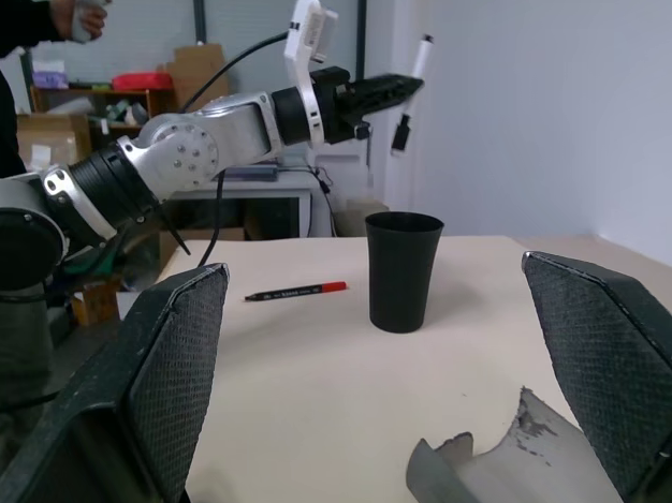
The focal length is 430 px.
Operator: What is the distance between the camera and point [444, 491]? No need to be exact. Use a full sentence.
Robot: Point [444, 491] appears at a camera distance of 9 in.
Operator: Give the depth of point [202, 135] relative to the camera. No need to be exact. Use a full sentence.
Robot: From the lens, point [202, 135] is about 13 in away.
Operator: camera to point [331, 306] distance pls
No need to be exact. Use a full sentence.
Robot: Measured from the camera, point [331, 306] is 20 in away.
